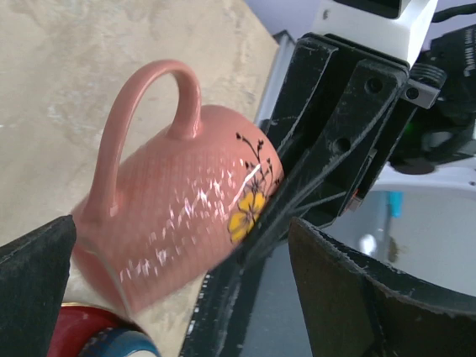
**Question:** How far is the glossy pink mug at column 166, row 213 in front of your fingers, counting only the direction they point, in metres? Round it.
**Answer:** 0.01m forward.

